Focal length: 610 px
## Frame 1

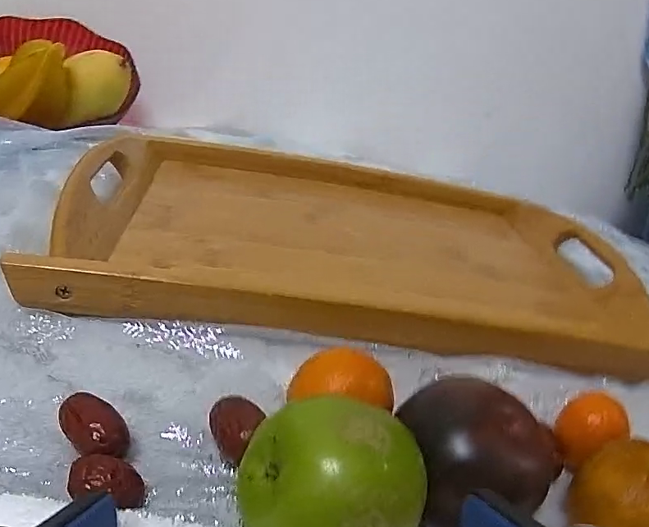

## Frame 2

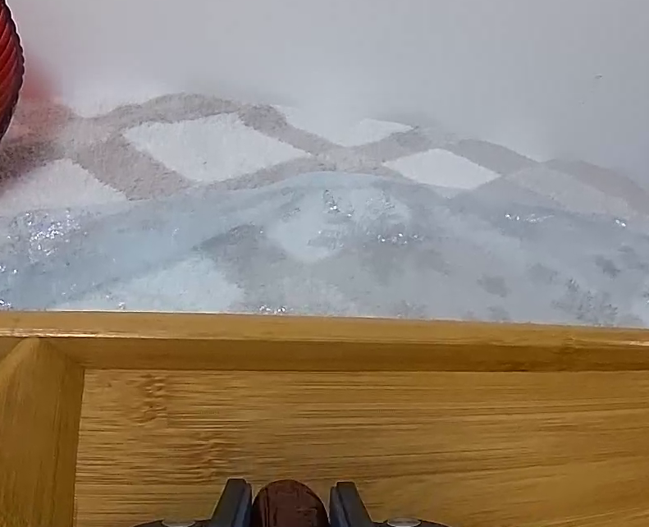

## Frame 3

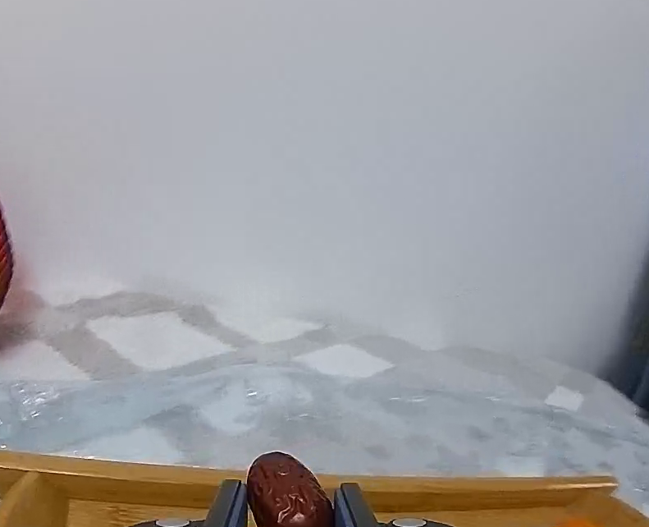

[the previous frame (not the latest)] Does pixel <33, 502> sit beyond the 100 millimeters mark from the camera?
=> yes
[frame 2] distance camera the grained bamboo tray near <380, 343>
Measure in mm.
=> 218 millimeters
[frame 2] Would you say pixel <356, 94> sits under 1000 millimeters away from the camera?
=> yes
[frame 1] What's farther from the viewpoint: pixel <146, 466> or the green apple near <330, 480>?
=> pixel <146, 466>
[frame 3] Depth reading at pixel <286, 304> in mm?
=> 602 millimeters
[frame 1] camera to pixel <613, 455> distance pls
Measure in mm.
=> 214 millimeters
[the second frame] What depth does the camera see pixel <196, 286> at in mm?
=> 256 millimeters
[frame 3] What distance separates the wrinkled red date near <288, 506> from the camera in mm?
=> 135 millimeters
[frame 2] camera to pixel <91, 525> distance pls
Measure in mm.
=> 154 millimeters
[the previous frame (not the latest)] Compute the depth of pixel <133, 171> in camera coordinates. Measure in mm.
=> 330 millimeters
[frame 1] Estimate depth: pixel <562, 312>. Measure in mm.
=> 377 millimeters
